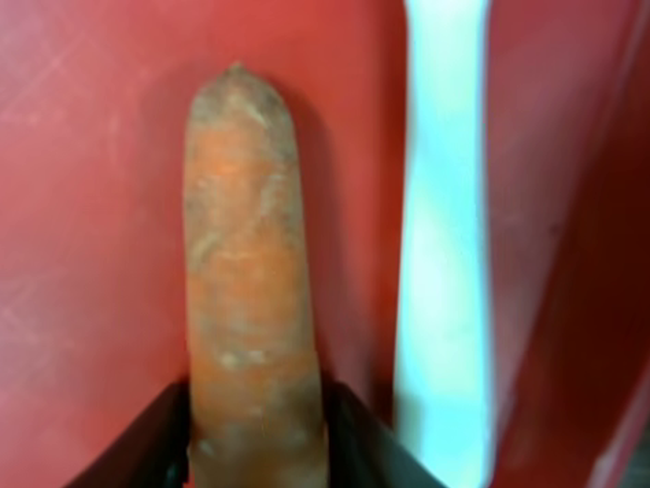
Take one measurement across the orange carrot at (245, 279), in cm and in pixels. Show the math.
Physical size ≈ 2.1 cm
Edge pixels: (187, 281), (307, 278)
Apparent size = √((307 − 187)² + (281 − 278)²) = 120 px
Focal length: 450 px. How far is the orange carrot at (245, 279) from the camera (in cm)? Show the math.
Depth = focal length × physical size / apparent size = 450 × 2.1 / 120 = 7.9 cm
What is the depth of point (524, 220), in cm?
8.4
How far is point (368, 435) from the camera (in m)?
0.07
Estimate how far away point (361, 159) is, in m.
0.08
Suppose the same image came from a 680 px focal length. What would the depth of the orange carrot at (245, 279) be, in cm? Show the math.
Depth = focal length × physical size / apparent size = 680 × 2.1 / 120 = 11.9 cm
